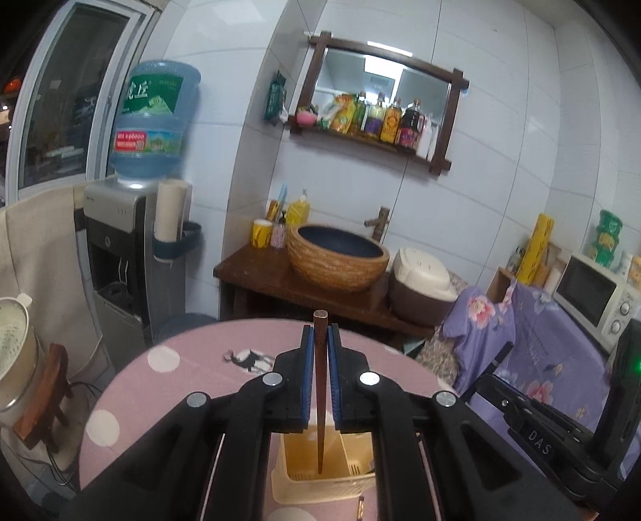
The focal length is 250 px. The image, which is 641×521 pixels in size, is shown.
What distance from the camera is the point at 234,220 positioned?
87.0 centimetres

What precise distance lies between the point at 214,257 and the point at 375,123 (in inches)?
33.16

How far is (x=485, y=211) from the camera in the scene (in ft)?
3.331

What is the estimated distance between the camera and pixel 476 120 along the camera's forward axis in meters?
0.853

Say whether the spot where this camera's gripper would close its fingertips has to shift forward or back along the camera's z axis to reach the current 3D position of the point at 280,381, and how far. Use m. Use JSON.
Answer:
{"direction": "back", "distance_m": 0.055}

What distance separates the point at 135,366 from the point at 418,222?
3.903 ft

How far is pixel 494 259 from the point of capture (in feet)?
3.589

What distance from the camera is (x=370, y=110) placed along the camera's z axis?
87.5cm

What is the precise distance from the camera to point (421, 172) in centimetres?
100.8

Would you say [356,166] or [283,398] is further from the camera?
[356,166]

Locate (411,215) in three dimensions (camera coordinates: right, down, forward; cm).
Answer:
(43.1, -25.4, 109.1)

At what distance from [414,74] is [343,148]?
1.765 ft

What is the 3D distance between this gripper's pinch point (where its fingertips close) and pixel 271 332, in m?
0.473

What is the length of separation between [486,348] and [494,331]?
2.83 inches

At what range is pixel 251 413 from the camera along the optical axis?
60mm

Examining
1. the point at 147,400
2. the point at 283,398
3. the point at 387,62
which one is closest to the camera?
the point at 283,398

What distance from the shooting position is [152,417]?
0.275 metres

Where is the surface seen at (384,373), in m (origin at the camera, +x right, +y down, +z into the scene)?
(0.151, 0.247, 0.530)

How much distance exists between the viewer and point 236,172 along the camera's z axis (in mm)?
751

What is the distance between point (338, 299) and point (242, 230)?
48.0cm

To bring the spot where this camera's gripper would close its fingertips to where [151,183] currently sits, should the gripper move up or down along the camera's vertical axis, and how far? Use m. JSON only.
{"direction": "up", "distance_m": 0.297}

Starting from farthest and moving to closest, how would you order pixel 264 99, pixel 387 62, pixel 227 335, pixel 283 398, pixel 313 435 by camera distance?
1. pixel 387 62
2. pixel 264 99
3. pixel 227 335
4. pixel 313 435
5. pixel 283 398

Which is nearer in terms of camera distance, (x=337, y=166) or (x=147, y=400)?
(x=147, y=400)

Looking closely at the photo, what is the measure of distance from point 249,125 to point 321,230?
1.710ft

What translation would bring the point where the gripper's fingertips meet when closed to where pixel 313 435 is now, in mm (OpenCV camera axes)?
(-8, 154, 102)

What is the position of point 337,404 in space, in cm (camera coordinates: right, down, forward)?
(0.5, 4.3, 7.0)
